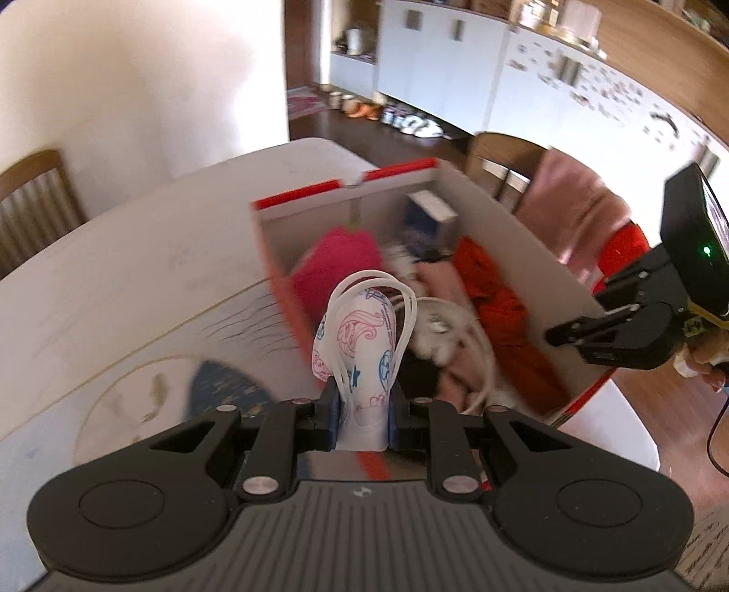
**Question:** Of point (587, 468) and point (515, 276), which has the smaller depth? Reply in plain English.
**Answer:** Between point (587, 468) and point (515, 276), the lens is nearest to point (587, 468).

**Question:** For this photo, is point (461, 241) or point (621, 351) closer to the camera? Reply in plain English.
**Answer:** Comparing point (461, 241) with point (621, 351), the nearer to the camera is point (621, 351).

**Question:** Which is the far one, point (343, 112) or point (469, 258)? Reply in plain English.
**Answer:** Of point (343, 112) and point (469, 258), the camera is farther from point (343, 112).

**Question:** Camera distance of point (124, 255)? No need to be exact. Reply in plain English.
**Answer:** The distance from the camera to point (124, 255) is 15 inches.

